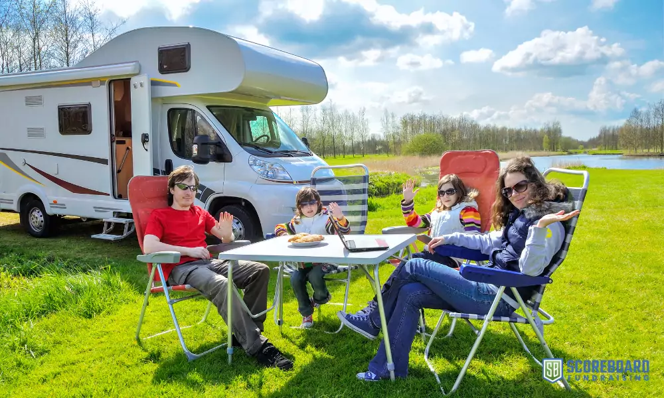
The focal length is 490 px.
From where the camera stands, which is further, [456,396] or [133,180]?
[133,180]

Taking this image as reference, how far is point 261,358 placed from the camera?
3252 millimetres

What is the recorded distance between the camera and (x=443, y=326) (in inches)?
153

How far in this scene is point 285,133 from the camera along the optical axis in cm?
682

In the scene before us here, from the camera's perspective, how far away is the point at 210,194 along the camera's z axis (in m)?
6.23

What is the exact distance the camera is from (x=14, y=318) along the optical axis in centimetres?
395

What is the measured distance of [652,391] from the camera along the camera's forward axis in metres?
2.81

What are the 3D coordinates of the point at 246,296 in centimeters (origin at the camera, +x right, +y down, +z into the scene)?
(-62, 71, 356)

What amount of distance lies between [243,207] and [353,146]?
30032 millimetres

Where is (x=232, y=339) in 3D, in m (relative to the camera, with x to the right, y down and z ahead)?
(-0.71, 1.01, 3.54)

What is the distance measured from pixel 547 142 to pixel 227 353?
158 feet

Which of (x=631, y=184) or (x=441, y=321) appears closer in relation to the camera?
(x=441, y=321)

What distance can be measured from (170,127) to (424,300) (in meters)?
4.79

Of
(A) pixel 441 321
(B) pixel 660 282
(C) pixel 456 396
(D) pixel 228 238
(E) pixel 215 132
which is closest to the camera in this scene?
(C) pixel 456 396

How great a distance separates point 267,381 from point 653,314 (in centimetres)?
320

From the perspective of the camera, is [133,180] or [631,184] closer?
[133,180]

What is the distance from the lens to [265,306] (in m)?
3.56

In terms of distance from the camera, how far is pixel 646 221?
8609 mm

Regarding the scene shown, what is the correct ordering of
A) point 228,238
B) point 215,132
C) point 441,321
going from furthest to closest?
point 215,132 > point 228,238 > point 441,321

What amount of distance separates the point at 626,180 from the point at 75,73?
20.3 meters

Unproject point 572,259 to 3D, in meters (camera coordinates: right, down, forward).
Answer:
(2.88, 0.73, 5.90)

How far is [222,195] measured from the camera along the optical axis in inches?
242

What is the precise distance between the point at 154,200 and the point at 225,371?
1.49 meters
